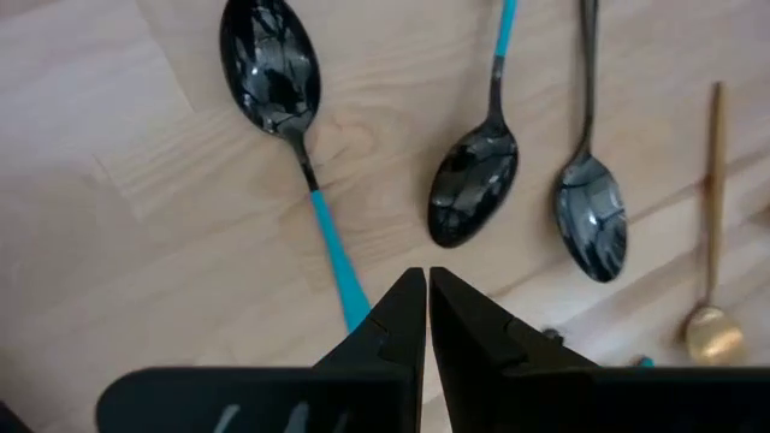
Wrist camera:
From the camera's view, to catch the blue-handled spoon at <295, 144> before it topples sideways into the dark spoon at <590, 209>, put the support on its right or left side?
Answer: Right
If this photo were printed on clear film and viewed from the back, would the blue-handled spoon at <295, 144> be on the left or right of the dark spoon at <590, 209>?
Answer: Right
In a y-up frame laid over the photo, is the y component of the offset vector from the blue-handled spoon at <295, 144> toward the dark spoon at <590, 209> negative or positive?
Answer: Negative
